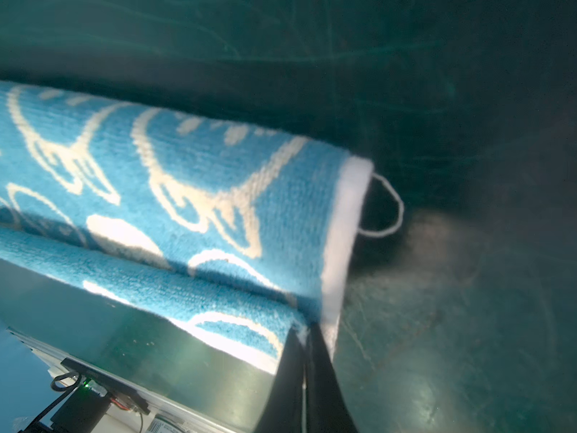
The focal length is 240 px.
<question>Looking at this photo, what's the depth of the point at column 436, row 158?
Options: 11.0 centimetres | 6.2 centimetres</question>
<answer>6.2 centimetres</answer>
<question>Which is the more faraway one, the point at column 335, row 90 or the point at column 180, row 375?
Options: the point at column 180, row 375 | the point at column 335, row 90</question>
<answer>the point at column 180, row 375</answer>
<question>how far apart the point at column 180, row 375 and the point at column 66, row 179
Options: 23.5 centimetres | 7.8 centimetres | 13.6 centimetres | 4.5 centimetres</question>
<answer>23.5 centimetres</answer>
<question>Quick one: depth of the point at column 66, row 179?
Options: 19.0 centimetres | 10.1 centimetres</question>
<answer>10.1 centimetres</answer>
